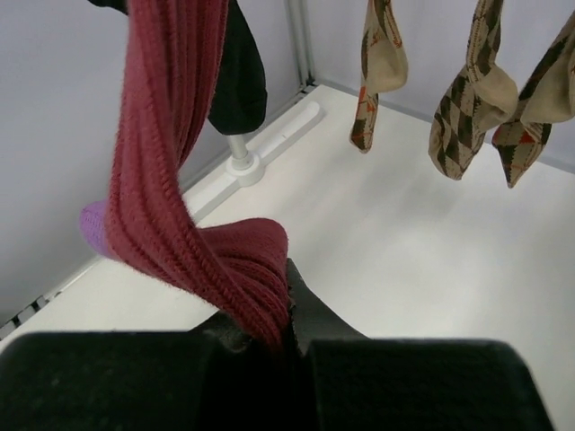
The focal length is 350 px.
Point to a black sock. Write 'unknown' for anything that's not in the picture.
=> (239,72)
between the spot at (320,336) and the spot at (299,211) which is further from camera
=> spot at (299,211)
